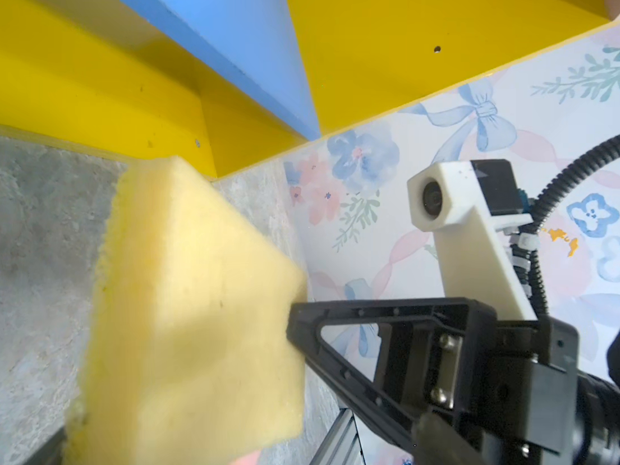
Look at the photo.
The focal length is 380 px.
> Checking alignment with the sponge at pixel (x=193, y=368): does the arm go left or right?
Left
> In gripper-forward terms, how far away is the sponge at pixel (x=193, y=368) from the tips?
1.0 cm
